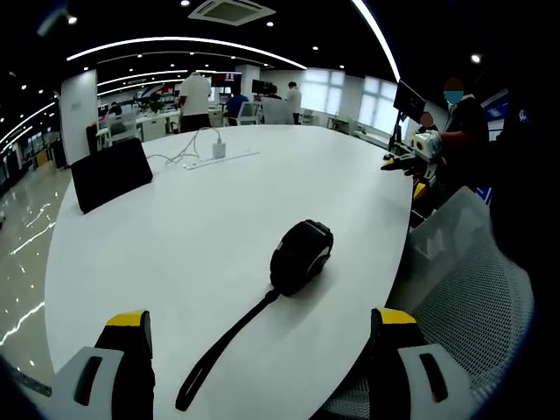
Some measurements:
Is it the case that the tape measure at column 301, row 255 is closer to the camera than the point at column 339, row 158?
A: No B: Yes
B
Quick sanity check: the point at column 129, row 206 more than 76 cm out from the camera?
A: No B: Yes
A
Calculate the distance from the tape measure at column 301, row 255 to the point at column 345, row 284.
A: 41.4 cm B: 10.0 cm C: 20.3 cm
B
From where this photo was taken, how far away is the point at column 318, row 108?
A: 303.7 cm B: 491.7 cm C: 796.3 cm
B
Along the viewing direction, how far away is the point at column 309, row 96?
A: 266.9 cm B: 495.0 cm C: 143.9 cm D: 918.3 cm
B
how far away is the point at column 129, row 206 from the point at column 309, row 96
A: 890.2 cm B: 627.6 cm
B
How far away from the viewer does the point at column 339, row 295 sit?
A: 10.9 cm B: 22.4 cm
B
